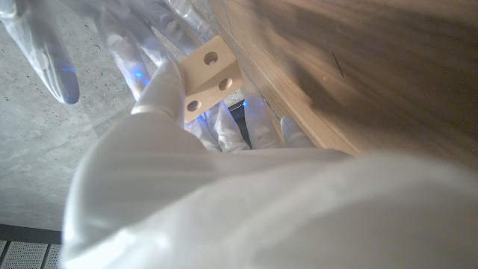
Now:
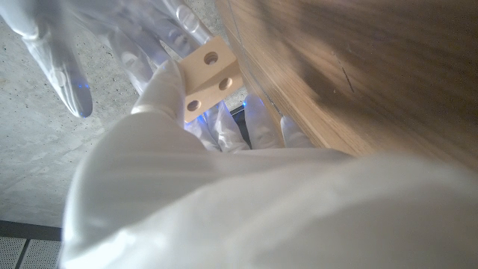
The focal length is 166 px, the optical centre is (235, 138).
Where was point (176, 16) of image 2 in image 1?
out of view
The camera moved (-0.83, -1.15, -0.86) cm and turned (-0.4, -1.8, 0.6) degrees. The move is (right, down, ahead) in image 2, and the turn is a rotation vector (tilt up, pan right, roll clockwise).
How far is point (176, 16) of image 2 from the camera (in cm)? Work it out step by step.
Match in image 1: out of view, so can't triangulate
Estimated depth ~ 17.3 cm
